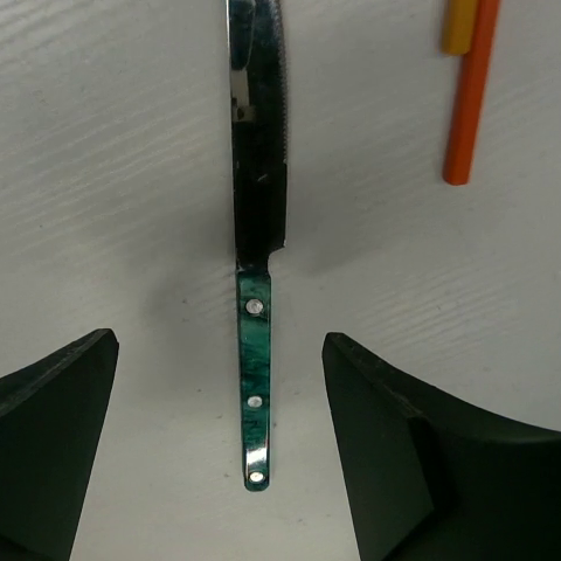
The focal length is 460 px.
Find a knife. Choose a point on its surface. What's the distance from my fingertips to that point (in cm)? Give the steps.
Where the fingertips would meet: pixel (219, 340), depth ≈ 14.9 cm
Knife: pixel (255, 20), depth ≈ 12.7 cm
Forward = object depth − fingertip depth = 12.7 − 14.9 = -2.2 cm
Right of the fingertips ≈ 1.1 cm
Down from the fingertips ≈ -9.2 cm
Total distance = √(forward² + right² + down²) = √((-2.2)² + 1.1² + (-9.2)²) = 9.5 cm
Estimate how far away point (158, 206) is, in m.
0.152
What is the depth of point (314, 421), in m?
0.204
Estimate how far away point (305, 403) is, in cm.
19.9
